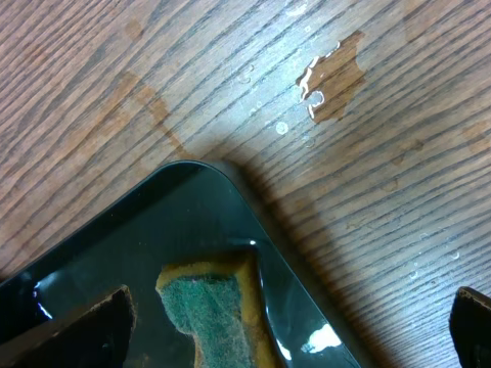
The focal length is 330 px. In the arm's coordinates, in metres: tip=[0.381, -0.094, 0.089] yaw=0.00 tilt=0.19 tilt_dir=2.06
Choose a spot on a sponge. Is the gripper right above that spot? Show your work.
Sponge: at (207, 313)
Going straight down, the gripper lands at: (306, 201)
Offset right in the image ≈ -0.052 m
Offset up in the image ≈ -0.056 m
Image right, in the arm's axes = (cos(yaw), sin(yaw)) = (cos(0.00), sin(0.00)) = (1.000, 0.000)
Image up, in the arm's axes = (-sin(yaw), cos(yaw)) = (0.000, 1.000)
Move = offset right × image right + offset up × image up = -0.052 × (1.000, 0.000) + (-0.056) × (0.000, 1.000) = (-0.052, -0.056) m
Goal = tip + move = (0.381, -0.094) + (-0.052, -0.056) = (0.329, -0.150) m
Length of the move = √((-0.052)² + (-0.056)²) = 0.076 m
Lined up (within 0.02 m)? 0.076 ≥ 0.02, so no
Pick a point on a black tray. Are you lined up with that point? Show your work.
Black tray: at (79, 271)
Going straight down, the gripper lands at: (306, 201)
Offset right in the image ≈ -0.146 m
Offset up in the image ≈ -0.052 m
Image right, in the arm's axes = (cos(yaw), sin(yaw)) = (cos(0.00), sin(0.00)) = (1.000, 0.000)
Image up, in the arm's axes = (-sin(yaw), cos(yaw)) = (0.000, 1.000)
Move = offset right × image right + offset up × image up = -0.146 × (1.000, 0.000) + (-0.052) × (0.000, 1.000) = (-0.146, -0.052) m
Goal = tip + move = (0.381, -0.094) + (-0.146, -0.052) = (0.235, -0.146) m
Length of the move = √((-0.146)² + (-0.052)²) = 0.155 m
Lined up (within 0.02 m)? 0.155 ≥ 0.02, so no
